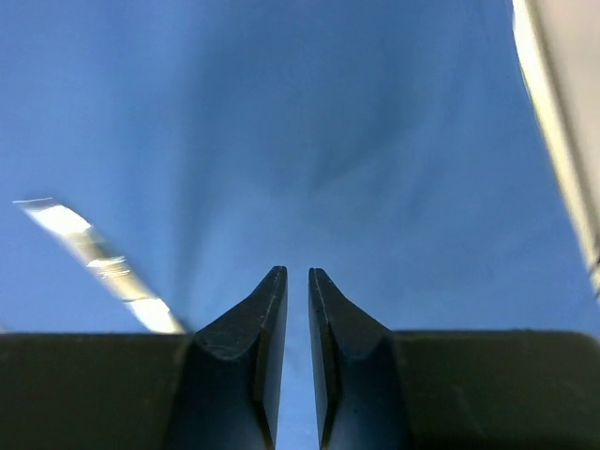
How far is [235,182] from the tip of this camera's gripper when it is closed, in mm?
45

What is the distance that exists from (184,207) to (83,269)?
0.184 feet

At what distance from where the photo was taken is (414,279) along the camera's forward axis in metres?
0.207

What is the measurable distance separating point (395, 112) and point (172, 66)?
90mm

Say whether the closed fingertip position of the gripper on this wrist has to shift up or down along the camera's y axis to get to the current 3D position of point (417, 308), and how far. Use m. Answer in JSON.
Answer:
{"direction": "down", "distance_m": 0.032}

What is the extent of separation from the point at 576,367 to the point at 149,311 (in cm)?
18.7

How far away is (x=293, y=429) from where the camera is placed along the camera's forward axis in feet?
0.840

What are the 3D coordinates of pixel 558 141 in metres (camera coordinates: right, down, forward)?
(0.129, -0.041, 0.181)

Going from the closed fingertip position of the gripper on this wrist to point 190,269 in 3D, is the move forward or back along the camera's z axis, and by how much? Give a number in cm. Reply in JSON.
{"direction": "forward", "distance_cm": 2.8}

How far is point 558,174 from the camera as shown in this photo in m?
0.191

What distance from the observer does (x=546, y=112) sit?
17.2 centimetres

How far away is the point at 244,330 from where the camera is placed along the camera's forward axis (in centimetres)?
8.2

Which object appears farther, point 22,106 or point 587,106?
point 587,106

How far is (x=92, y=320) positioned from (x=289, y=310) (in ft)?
0.326

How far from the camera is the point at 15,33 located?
11.9cm

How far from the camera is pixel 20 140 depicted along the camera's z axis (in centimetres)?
13.5

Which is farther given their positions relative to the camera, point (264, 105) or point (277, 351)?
point (264, 105)

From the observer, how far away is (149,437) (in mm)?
31

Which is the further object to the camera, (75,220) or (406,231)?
(406,231)

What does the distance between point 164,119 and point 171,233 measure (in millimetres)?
52

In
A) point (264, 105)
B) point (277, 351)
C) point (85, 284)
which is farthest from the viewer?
point (85, 284)

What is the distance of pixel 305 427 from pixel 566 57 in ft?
0.862

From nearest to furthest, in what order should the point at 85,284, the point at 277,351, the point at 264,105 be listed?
the point at 277,351 → the point at 264,105 → the point at 85,284

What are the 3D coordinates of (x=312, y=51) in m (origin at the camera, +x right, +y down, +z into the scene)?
(0.006, -0.065, 0.139)

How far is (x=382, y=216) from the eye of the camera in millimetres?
183

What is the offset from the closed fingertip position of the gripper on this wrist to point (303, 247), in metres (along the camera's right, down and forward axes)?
(0.006, -0.007, 0.035)

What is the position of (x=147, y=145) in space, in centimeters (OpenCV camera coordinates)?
(-5.9, -3.1, 14.5)
